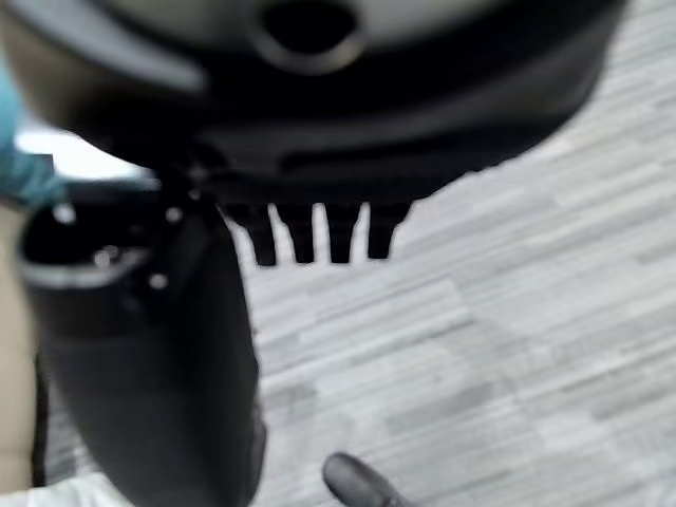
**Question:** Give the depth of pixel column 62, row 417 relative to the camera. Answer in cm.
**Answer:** 66.8 cm

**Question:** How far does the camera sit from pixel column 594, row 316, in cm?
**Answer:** 57.2 cm

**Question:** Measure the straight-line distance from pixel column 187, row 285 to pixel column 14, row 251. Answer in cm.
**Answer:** 3.2 cm

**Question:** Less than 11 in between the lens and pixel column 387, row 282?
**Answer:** No

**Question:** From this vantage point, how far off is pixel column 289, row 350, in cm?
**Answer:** 66.4 cm

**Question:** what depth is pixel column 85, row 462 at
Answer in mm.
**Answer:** 666 mm

